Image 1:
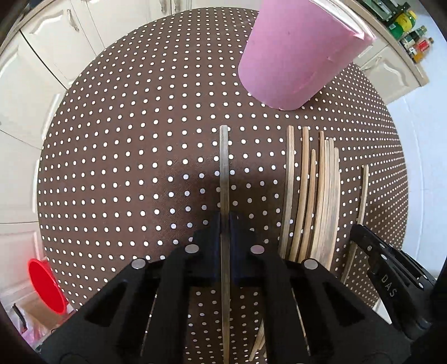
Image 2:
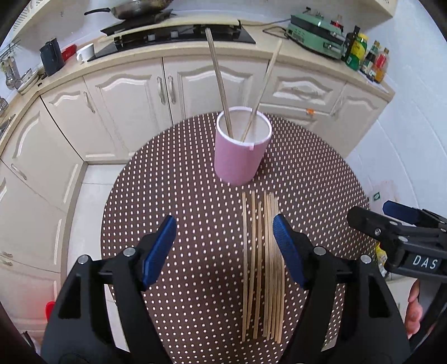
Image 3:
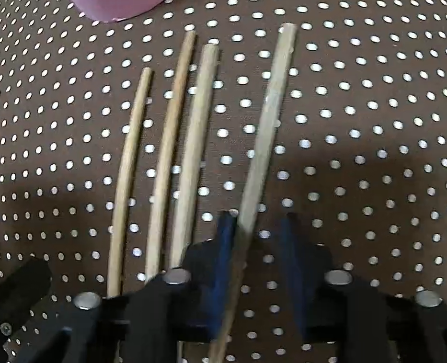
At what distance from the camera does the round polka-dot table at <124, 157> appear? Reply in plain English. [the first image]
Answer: The z-distance from the camera to the round polka-dot table at <124, 157> is 115mm.
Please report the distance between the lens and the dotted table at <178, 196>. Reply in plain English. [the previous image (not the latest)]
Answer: The estimated depth of the dotted table at <178, 196> from the camera is 286mm.
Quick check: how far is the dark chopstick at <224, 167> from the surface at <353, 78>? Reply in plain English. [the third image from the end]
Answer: The dark chopstick at <224, 167> and the surface at <353, 78> are 244mm apart.
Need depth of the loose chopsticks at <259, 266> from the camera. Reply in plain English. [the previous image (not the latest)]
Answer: Seen from the camera, the loose chopsticks at <259, 266> lie at a depth of 231mm.
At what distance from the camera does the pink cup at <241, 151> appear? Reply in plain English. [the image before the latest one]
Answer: The camera is separated from the pink cup at <241, 151> by 227mm.
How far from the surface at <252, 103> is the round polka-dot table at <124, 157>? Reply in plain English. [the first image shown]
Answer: Between the round polka-dot table at <124, 157> and the surface at <252, 103>, the distance is 113mm.
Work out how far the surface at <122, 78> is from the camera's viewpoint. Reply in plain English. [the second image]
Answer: The photo places the surface at <122, 78> at a depth of 545mm.
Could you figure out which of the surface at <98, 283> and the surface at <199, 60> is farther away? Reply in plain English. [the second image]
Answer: Between the surface at <199, 60> and the surface at <98, 283>, the one that lies farther from the camera is the surface at <199, 60>.
